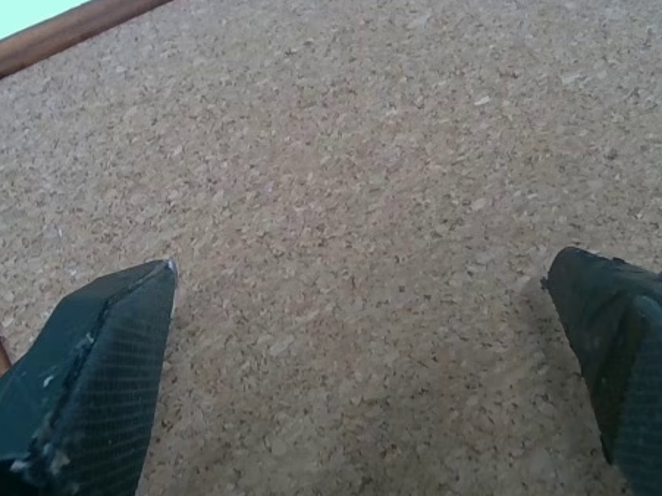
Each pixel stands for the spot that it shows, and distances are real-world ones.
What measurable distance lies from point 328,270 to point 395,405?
3.2 cm

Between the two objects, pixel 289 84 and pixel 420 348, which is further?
pixel 289 84

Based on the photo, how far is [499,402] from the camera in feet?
0.348

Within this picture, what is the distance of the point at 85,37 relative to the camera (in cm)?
19.0

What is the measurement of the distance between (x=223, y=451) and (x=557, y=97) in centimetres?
11.9

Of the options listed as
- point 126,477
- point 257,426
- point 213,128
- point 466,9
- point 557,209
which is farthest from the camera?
point 466,9

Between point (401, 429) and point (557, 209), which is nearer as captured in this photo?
point (401, 429)

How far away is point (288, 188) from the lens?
14.1 centimetres

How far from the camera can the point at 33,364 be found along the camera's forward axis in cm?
6.9

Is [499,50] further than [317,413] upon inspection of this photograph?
Yes

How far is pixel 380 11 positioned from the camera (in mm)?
182

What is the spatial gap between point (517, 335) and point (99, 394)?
7.7cm

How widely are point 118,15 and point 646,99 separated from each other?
0.544 ft

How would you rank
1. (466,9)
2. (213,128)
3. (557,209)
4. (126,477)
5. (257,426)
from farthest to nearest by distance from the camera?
1. (466,9)
2. (213,128)
3. (557,209)
4. (257,426)
5. (126,477)

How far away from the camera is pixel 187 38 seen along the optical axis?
0.600ft

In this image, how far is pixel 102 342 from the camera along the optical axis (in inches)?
2.91

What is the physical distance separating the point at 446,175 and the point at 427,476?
6.9 cm

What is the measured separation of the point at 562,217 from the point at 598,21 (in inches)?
3.07

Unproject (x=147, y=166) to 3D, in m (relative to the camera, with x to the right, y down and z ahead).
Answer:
(-0.048, -0.021, 0.149)

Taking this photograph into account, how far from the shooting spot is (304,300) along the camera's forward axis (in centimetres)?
12.2

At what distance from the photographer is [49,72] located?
180mm

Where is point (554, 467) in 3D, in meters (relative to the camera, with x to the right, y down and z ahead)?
(0.037, 0.037, 0.099)

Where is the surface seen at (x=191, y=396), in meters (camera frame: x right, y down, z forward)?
(-0.027, 0.028, 0.111)
